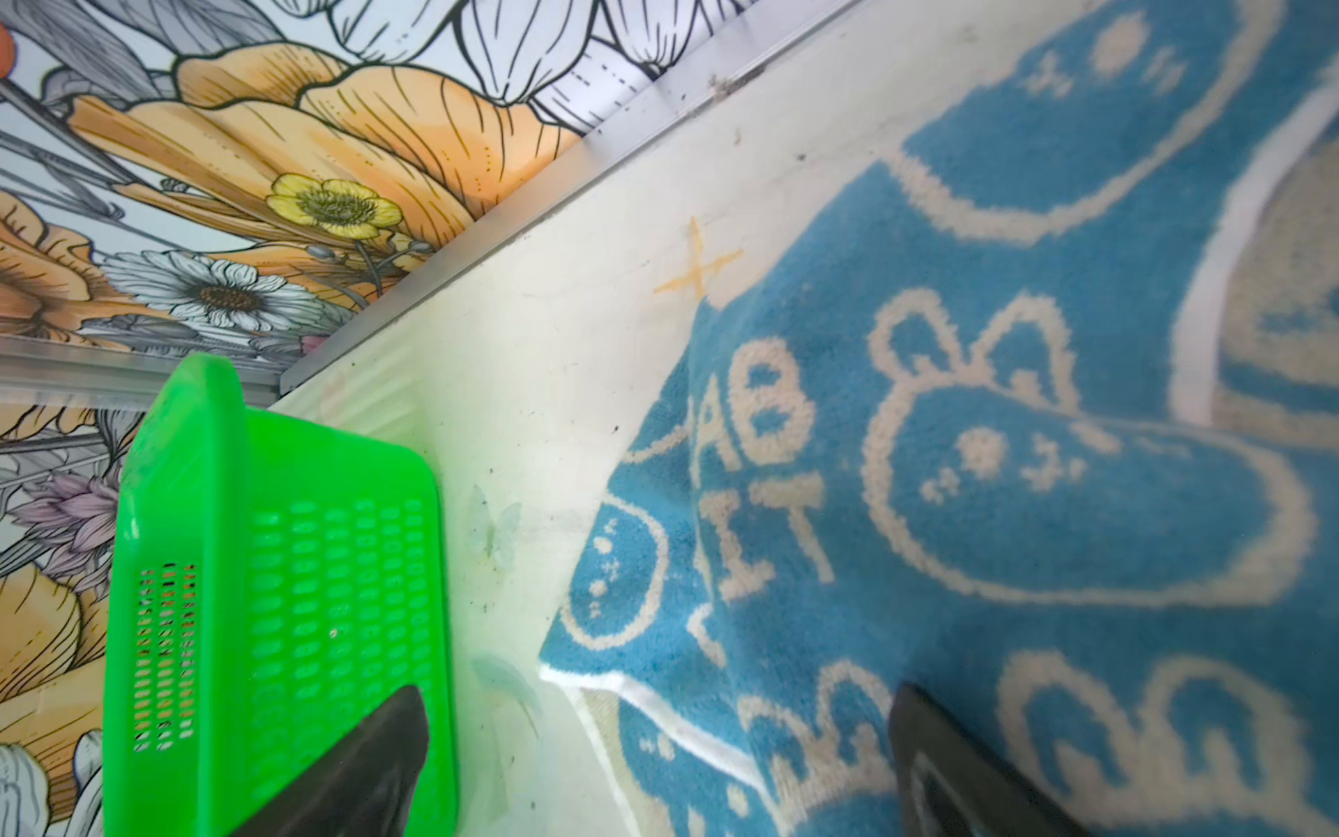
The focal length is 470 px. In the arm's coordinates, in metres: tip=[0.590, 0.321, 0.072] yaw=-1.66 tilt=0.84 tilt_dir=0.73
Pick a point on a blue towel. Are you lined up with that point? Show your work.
Blue towel: at (899, 501)
Spot straight below the gripper: (717, 670)
Gap right in the picture ~ 0.041 m
Gap up in the picture ~ 0.039 m
Picture right, in the arm's axes = (cos(yaw), sin(yaw)) = (cos(-1.66), sin(-1.66)) = (-0.089, -0.996)
Picture up, in the arm's axes = (-sin(yaw), cos(yaw)) = (0.996, -0.089)
Move = gap right * picture right + gap up * picture up = 0.041 * (-0.089, -0.996) + 0.039 * (0.996, -0.089) = (0.035, -0.044) m
Goal = tip + move = (0.590, 0.321) + (0.035, -0.044) = (0.625, 0.277) m
Distance to move = sqrt(0.035**2 + (-0.044)**2) = 0.056 m
Lined up (within 0.02 m)? 0.056 >= 0.02, so no
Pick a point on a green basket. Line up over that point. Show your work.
Green basket: at (281, 600)
Spot straight below the gripper: (717, 670)
Gap right in the picture ~ -0.154 m
Gap up in the picture ~ 0.002 m
Picture right, in the arm's axes = (cos(yaw), sin(yaw)) = (cos(-1.66), sin(-1.66)) = (-0.089, -0.996)
Picture up, in the arm's axes = (-sin(yaw), cos(yaw)) = (0.996, -0.089)
Move = gap right * picture right + gap up * picture up = -0.154 * (-0.089, -0.996) + 0.002 * (0.996, -0.089) = (0.016, 0.153) m
Goal = tip + move = (0.590, 0.321) + (0.016, 0.153) = (0.606, 0.474) m
Distance to move = sqrt(0.016**2 + 0.153**2) = 0.154 m
Lined up before the move (within 0.02 m)? 0.154 >= 0.02, so no
